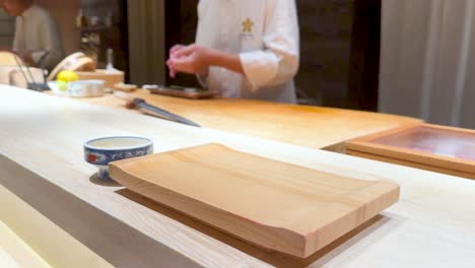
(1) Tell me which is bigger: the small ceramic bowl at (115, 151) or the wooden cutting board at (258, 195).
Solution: the wooden cutting board
